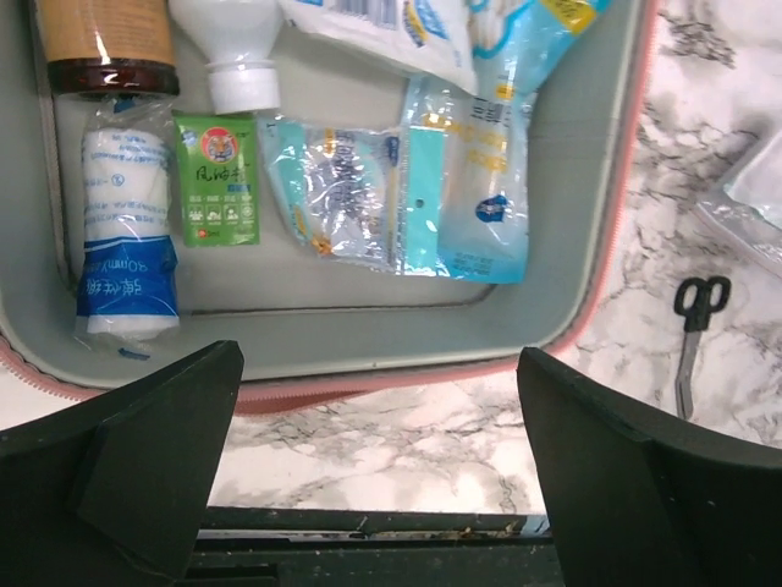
Where in 3D space is the teal packet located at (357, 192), relative to the camera? Use the camera axes x right, y down, z forward and give the answer in centimeters.
-1.9, -5.4, 24.1
Report the vector from the camera to the brown bottle as three numbers in centimeters, with axes x right, y down, z forward.
-10.2, -8.9, 16.6
